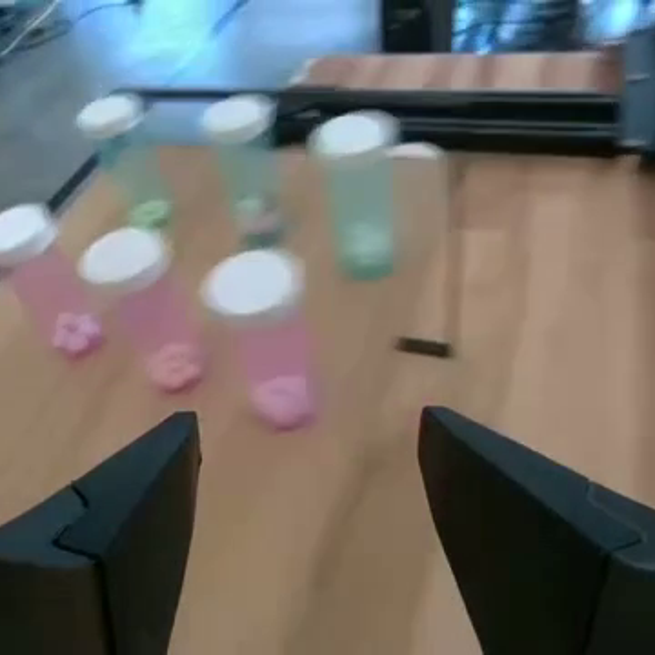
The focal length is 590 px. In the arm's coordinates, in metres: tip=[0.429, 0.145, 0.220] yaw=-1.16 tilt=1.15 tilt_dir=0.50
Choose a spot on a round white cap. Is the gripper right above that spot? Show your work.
Round white cap: at (237, 119)
Going straight down, the gripper lands: below the picture
Error right in the picture: about -0.019 m
Error up in the picture: about 0.161 m
Picture right, in the arm's axes = (cos(yaw), sin(yaw)) = (cos(-1.16), sin(-1.16)) = (0.399, -0.917)
Picture up, in the arm's axes = (-sin(yaw), cos(yaw)) = (0.917, 0.399)
Move = error right * picture right + error up * picture up = -0.019 * (0.399, -0.917) + 0.161 * (0.917, 0.399) = (0.140, 0.082) m
Goal = tip + move = (0.429, 0.145) + (0.140, 0.082) = (0.569, 0.227) m
Distance to move = sqrt(0.140^2 + 0.082^2) = 0.162 m
Lined up (within 0.02 m)? 0.162 >= 0.02, so no
